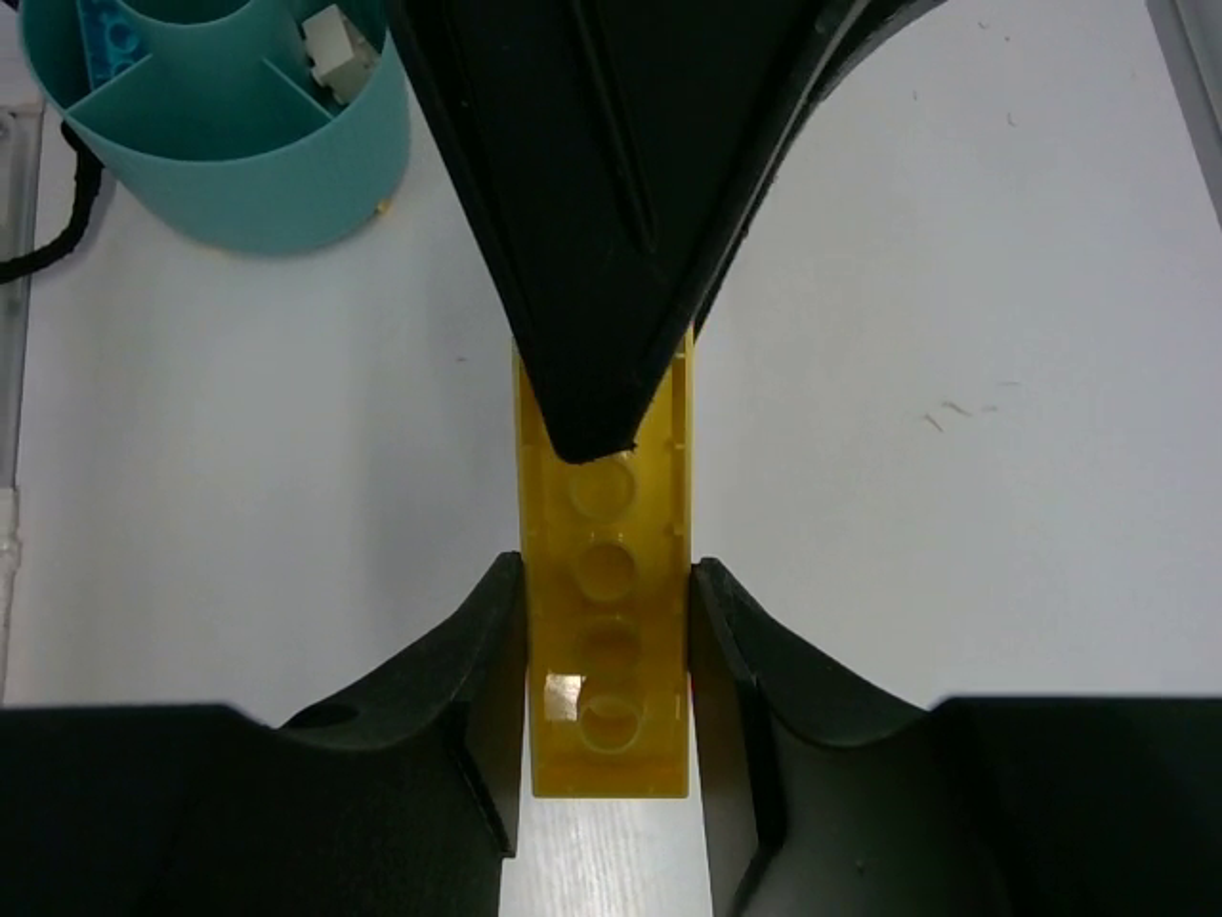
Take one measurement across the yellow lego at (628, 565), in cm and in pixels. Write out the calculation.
Physical size ≈ 3.0 cm
Opposite edges: (526, 565), (688, 565)
Size in the image = 688 - 526 = 162 px
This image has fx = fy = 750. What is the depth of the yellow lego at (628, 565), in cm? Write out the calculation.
Distance = focal length * physical size / size in the image = 750 * 3.0 / 162 = 13.9 cm
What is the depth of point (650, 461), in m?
0.134
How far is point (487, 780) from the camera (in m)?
0.092
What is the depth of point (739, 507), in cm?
39.0
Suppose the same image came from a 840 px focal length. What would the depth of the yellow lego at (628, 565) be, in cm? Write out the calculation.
Distance = focal length * physical size / size in the image = 840 * 3.0 / 162 = 15.6 cm
